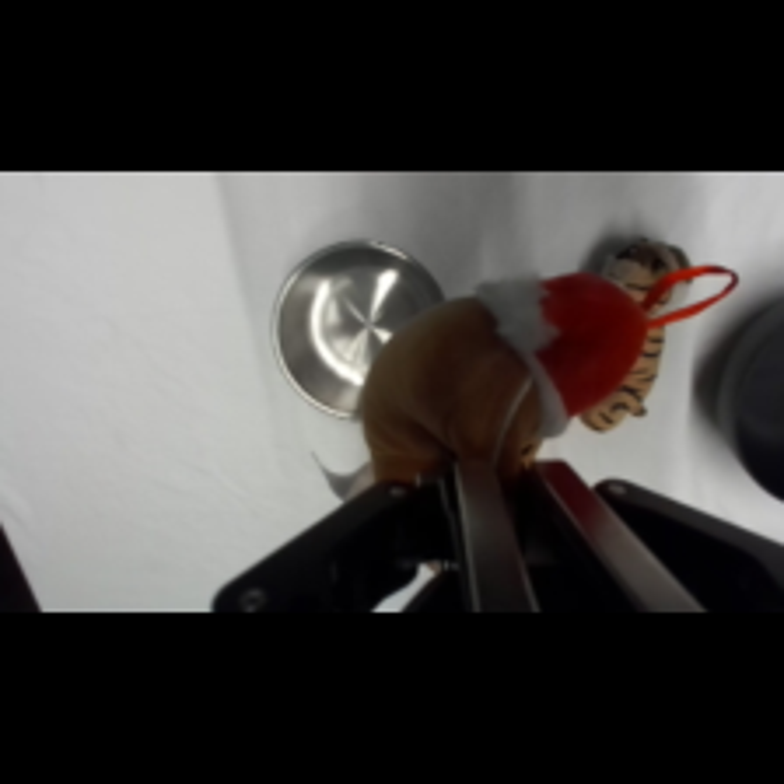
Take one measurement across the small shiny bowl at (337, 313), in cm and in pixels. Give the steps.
Actual span ≈ 13.6 cm
Edge pixels: (295, 382), (395, 251)
Apparent span = √((395 - 295)² + (382 - 251)²) = 165 px
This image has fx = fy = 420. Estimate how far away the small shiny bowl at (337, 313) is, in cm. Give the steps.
Depth = focal length × actual span / apparent span = 420 × 13.6 / 165 = 34.6 cm
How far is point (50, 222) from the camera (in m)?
0.353
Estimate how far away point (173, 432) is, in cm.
40.3
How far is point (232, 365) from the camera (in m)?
0.378
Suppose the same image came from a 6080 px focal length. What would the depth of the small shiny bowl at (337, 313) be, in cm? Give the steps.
Depth = focal length × actual span / apparent span = 6080 × 13.6 / 165 = 501.1 cm
